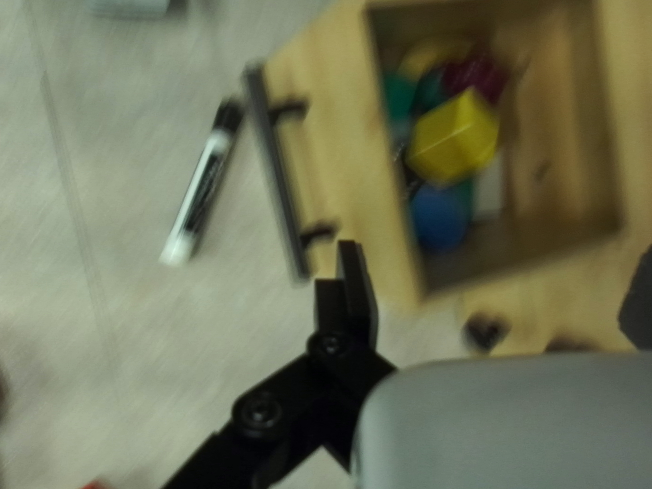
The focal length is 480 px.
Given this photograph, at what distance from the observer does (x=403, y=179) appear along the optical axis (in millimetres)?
337

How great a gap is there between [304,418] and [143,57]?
29.3cm

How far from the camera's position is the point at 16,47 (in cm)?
28.3

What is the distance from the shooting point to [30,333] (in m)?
0.299

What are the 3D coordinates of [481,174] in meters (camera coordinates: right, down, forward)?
(0.119, -0.054, 0.382)

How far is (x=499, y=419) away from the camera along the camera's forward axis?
72 mm

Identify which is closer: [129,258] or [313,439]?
[313,439]

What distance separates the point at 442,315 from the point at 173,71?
0.965 feet

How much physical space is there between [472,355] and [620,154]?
0.231m

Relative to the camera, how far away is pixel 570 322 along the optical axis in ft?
1.092

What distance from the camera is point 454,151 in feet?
1.055

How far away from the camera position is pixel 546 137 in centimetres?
35.2

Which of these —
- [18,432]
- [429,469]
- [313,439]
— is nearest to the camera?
[429,469]

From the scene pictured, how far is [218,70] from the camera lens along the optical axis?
0.335 meters

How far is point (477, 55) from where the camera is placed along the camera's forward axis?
1.129 ft

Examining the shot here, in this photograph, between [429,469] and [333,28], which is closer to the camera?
[429,469]

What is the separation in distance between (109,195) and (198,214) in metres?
0.059

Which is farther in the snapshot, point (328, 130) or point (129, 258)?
point (129, 258)

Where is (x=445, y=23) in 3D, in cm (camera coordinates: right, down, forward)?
(7.0, -13.1, 29.2)

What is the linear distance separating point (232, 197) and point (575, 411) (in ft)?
0.976

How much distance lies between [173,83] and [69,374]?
0.208 metres

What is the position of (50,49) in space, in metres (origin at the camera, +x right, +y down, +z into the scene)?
(-0.171, -0.122, 0.291)

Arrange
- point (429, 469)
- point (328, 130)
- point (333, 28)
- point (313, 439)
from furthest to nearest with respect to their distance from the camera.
point (328, 130) → point (333, 28) → point (313, 439) → point (429, 469)
